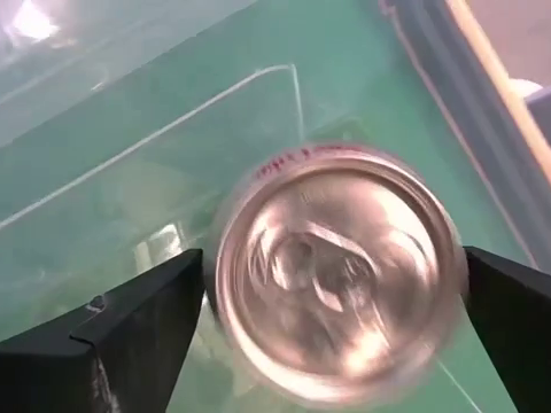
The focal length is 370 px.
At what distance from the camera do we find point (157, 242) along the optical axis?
21.2 centimetres

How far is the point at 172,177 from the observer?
0.212 meters

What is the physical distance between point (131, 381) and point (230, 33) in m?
0.191

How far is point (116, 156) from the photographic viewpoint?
21.2 cm

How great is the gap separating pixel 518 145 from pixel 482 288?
5.44 inches

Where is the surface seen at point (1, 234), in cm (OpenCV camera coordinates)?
(-14.8, 1.5, 21.3)

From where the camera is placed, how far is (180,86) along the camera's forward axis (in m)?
0.212

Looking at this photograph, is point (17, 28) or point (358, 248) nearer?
point (358, 248)

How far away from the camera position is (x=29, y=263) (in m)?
0.213

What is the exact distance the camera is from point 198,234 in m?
0.212

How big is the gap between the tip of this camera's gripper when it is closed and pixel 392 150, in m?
0.123

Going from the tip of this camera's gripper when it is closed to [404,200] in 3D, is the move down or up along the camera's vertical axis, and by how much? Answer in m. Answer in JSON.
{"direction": "up", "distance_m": 0.020}

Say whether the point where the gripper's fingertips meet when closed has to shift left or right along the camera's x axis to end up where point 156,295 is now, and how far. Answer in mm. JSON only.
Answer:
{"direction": "left", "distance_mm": 44}

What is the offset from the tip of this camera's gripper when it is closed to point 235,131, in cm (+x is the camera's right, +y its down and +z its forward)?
(-4.1, -6.0, 10.4)

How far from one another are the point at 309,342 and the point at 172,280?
0.034 metres

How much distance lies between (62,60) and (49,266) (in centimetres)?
11.3

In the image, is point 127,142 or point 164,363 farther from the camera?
point 127,142

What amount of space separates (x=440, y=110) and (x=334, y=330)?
171mm

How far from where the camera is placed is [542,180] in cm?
19.3

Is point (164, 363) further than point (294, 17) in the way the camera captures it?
No

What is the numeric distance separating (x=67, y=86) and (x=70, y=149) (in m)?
0.035

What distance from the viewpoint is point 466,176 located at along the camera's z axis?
0.209 m

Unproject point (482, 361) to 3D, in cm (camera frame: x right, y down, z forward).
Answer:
(12.1, 9.1, 20.8)

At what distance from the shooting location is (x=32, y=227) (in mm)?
213

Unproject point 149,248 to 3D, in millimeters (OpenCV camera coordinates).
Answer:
(-69, 23, 212)
